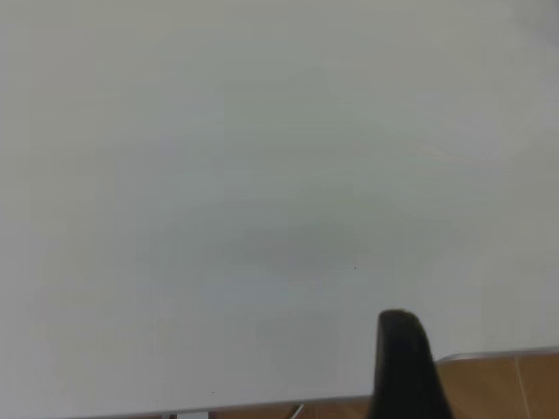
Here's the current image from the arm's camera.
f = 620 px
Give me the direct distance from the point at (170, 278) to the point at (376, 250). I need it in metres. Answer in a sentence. The vector from the point at (170, 278) to the point at (376, 250) has a length of 0.17 metres.
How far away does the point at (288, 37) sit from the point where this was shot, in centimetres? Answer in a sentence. The camera sees the point at (288, 37) at a depth of 59 centimetres.
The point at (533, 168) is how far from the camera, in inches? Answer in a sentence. The range from the camera to the point at (533, 168) is 20 inches.
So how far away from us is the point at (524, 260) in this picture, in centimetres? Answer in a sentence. The camera sees the point at (524, 260) at a depth of 48 centimetres.
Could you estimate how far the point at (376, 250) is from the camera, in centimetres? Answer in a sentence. From the viewpoint of this photo, the point at (376, 250) is 49 centimetres away.
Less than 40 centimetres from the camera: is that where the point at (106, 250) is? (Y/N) N
